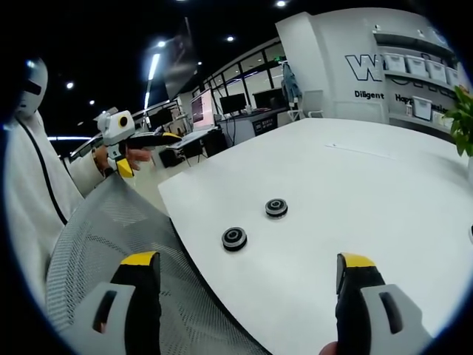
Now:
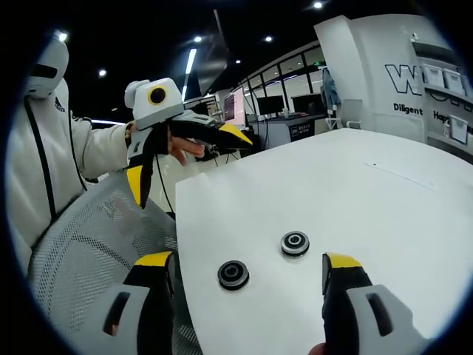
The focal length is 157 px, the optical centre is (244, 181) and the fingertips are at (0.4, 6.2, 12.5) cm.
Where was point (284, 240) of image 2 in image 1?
[267, 206]
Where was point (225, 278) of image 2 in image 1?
[227, 240]
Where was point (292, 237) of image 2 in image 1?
[273, 203]
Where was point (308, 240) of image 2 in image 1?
[286, 204]
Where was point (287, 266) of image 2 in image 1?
[272, 225]
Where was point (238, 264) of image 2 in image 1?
[237, 229]
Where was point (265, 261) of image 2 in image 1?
[254, 223]
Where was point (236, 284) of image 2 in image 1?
[238, 244]
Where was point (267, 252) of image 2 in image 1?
[255, 216]
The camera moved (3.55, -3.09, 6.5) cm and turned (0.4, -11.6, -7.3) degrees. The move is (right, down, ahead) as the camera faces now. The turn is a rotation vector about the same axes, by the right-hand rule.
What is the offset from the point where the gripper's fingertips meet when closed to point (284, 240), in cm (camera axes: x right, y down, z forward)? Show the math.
Match in image 1: (267, 206)
Lens distortion: too large to triangulate
Depth by eye ≈ 21.5 cm
Right of the camera ≈ 5.9 cm
Down from the camera ≈ 8.8 cm
Offset = (right, down, depth) − fingertips = (5.9, 8.8, 21.5) − (0.4, 6.2, 12.5) = (5.5, 2.6, 9.0) cm
Between the fingers? no
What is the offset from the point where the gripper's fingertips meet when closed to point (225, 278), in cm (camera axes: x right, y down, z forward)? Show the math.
Match in image 1: (227, 240)
Lens distortion: too large to triangulate
Depth by eye ≈ 17.6 cm
Right of the camera ≈ -2.6 cm
Down from the camera ≈ 12.7 cm
Offset = (right, down, depth) − fingertips = (-2.6, 12.7, 17.6) − (0.4, 6.2, 12.5) = (-3.0, 6.5, 5.1) cm
Between the fingers? no
